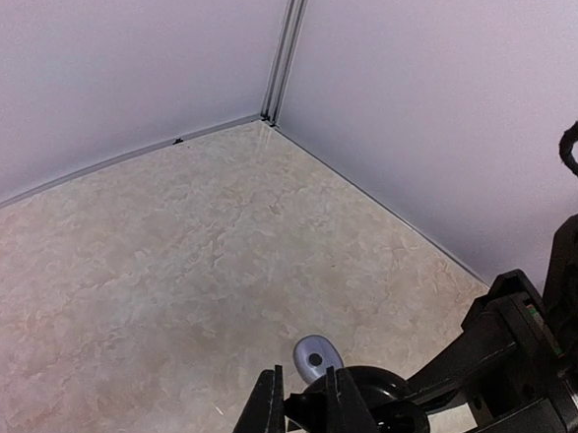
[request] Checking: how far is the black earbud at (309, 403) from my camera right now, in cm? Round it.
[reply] The camera is 9 cm from the black earbud at (309, 403).
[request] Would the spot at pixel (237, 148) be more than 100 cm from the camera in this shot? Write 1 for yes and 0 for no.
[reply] 0
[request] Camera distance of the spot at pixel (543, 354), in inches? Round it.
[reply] Maybe 4 in.
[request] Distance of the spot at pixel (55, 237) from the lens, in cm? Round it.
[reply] Maybe 40 cm.
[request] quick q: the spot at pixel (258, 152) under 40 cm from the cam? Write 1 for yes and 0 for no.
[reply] 0
